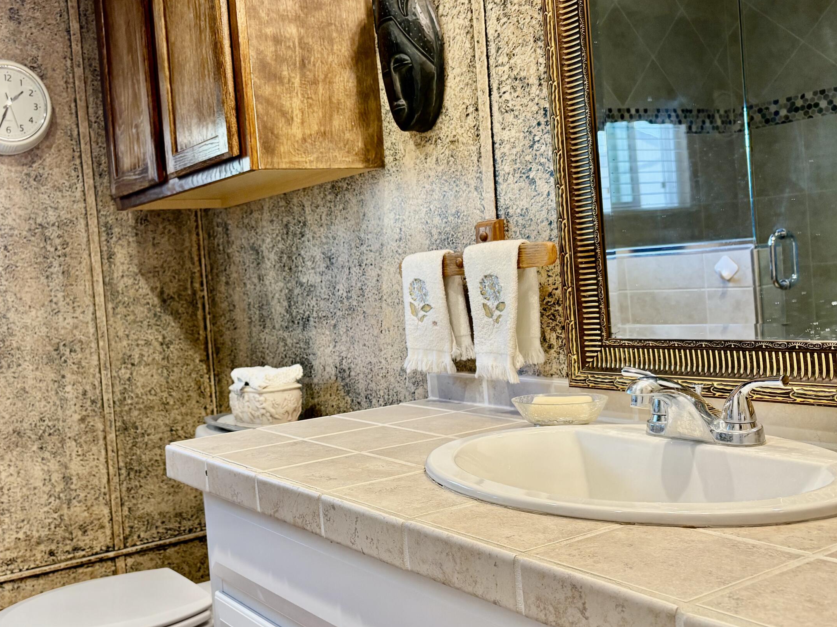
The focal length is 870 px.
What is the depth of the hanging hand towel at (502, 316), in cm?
145.2
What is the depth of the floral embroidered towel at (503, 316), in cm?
145.2
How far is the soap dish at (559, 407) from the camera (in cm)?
136.9
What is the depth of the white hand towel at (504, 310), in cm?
145.2
